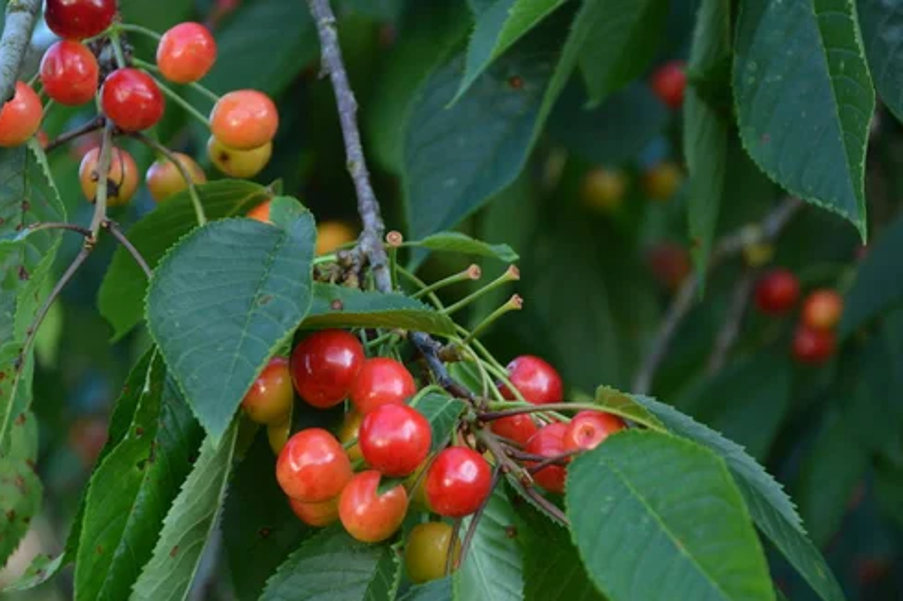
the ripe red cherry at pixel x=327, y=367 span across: 1.9cm
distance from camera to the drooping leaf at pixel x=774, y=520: 43.0cm
